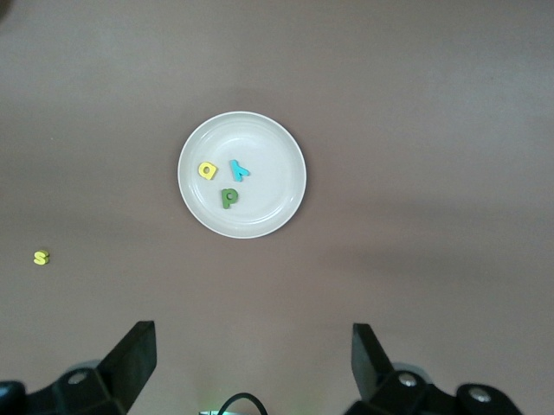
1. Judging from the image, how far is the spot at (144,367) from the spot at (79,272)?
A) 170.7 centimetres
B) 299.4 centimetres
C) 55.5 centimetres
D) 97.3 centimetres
C)
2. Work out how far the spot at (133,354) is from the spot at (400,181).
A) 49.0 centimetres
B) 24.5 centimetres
A)
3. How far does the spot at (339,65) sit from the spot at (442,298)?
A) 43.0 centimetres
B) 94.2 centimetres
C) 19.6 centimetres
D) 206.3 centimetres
A)
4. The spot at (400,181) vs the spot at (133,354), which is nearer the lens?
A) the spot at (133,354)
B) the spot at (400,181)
A)
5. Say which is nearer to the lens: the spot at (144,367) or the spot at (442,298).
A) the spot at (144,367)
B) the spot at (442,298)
A)
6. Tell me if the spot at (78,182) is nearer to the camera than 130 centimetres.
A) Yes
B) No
A)
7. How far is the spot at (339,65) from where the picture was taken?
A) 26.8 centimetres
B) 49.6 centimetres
B)
